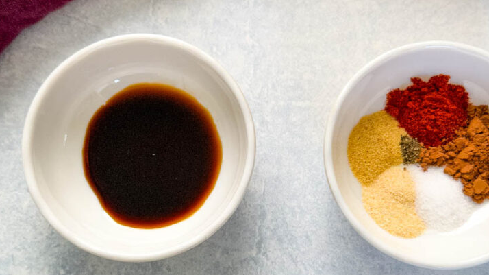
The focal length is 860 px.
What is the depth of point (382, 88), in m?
0.350
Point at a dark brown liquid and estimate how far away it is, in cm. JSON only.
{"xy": [152, 156], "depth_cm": 34.4}
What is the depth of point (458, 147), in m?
0.338
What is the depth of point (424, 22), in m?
0.364
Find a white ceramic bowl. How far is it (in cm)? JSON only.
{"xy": [74, 116], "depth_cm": 34.4}
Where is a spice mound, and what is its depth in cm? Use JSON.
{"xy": [427, 145], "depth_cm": 34.1}
